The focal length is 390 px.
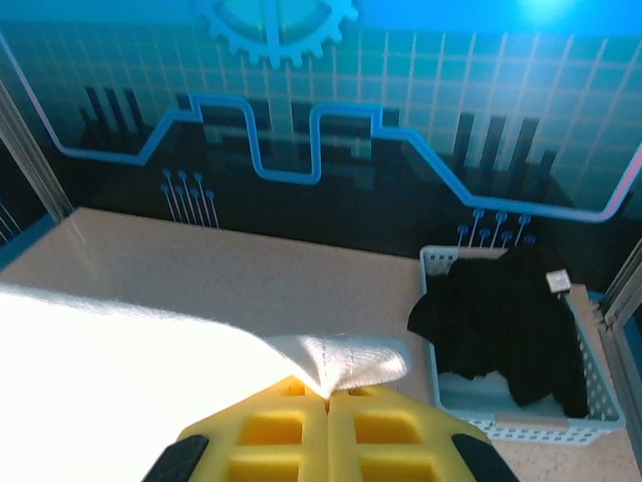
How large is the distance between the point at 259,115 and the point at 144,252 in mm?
379

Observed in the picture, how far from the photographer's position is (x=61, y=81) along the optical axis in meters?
0.73

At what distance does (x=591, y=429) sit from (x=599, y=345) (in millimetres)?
205

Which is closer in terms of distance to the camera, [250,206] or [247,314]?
[247,314]

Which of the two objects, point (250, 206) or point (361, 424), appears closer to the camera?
point (361, 424)

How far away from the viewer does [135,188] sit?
0.86 meters

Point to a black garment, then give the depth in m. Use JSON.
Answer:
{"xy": [511, 321], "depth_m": 0.547}

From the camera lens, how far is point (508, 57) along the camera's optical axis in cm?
50.5

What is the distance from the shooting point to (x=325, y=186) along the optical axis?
0.71 metres

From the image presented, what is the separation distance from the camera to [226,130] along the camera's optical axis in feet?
2.29

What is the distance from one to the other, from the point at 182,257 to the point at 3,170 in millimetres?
440

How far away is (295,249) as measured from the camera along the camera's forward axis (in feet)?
2.62

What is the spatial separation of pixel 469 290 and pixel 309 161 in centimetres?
34.2

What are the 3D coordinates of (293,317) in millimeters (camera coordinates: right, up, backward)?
(-49, -123, -668)

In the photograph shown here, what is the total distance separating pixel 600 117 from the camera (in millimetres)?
517

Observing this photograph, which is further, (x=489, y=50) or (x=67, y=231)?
(x=67, y=231)

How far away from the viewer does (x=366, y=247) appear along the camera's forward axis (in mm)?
781

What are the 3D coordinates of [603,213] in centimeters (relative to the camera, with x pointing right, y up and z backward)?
(43.3, 4.9, -59.9)

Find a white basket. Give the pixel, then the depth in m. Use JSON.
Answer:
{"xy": [522, 433], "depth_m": 0.482}
